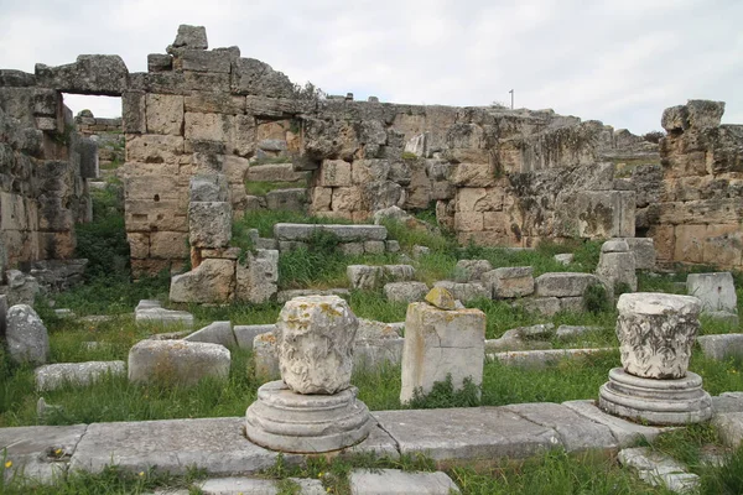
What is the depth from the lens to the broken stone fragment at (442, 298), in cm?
535.2
